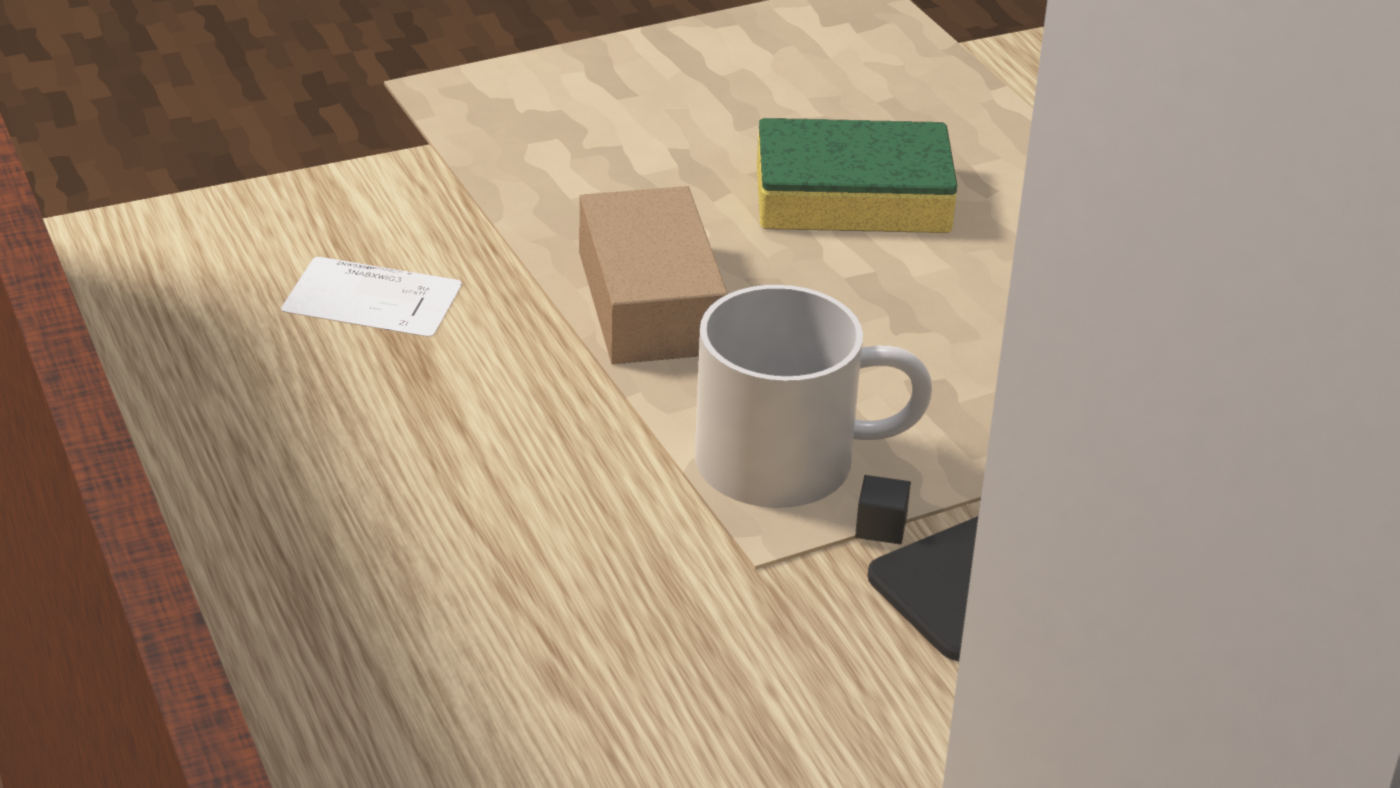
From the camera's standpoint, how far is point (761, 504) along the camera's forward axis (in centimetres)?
121.2

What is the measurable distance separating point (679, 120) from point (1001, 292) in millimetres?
248

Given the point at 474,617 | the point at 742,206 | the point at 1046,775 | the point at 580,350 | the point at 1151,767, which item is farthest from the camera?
the point at 742,206

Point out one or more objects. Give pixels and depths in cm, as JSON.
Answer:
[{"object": "card", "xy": [372, 296], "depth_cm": 134.6}, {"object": "box", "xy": [648, 271], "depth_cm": 130.1}]

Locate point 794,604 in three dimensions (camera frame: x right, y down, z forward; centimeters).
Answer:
(4.4, 9.9, 116.1)

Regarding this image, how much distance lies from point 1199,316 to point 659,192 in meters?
0.661

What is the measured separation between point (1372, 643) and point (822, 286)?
709 mm

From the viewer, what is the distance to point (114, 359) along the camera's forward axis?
1.294m

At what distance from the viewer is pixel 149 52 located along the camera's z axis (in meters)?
2.809

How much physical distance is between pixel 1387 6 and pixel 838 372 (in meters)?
0.577

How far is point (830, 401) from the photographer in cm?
118.3

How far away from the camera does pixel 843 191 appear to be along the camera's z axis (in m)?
1.392

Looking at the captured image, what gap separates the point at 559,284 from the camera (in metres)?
1.358

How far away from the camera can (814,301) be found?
1225 millimetres

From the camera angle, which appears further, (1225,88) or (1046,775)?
(1046,775)

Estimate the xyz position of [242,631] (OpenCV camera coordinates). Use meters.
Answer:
(-0.209, 0.109, 1.133)

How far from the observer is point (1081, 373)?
806 mm

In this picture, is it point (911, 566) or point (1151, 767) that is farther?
point (911, 566)
